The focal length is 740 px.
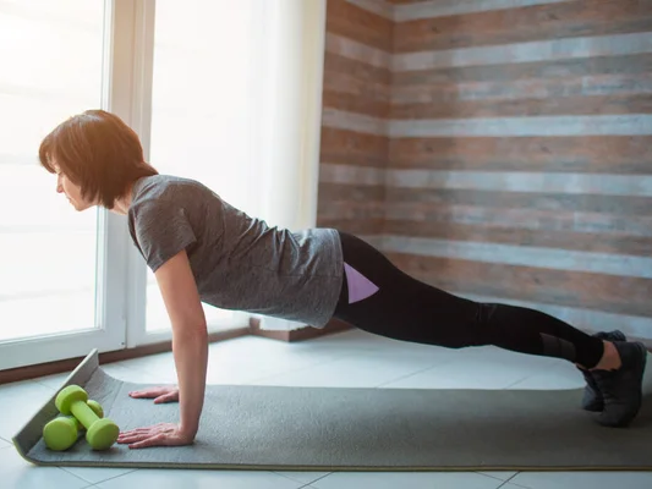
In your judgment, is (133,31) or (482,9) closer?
(133,31)

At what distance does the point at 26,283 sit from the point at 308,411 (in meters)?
1.15

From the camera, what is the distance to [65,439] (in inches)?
75.3

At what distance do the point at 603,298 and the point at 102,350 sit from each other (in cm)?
225

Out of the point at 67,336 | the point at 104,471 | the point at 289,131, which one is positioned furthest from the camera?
the point at 289,131

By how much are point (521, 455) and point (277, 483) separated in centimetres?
70

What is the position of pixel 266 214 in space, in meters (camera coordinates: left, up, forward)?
(0.27, 0.14, 3.34)

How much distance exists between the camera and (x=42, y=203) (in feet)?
8.84

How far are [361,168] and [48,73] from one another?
5.71 ft

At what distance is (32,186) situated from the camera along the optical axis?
2.66 m

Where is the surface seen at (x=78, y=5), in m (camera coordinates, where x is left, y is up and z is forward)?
(0.91, 0.88, 2.72)

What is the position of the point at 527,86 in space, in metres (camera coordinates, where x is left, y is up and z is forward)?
(-0.99, 0.78, 3.64)

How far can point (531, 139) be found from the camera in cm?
364

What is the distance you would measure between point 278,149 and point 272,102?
219 millimetres

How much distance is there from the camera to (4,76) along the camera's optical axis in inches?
99.5

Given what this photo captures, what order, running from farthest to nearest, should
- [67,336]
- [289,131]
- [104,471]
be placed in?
[289,131]
[67,336]
[104,471]

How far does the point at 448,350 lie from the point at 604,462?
1439 mm

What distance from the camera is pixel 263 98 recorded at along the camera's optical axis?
3433 mm

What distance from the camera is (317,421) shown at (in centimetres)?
227

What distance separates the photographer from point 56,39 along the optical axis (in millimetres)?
2669

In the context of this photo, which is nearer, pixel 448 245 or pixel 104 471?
pixel 104 471

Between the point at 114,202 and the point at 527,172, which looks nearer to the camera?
the point at 114,202

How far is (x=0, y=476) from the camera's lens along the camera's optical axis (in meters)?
1.81
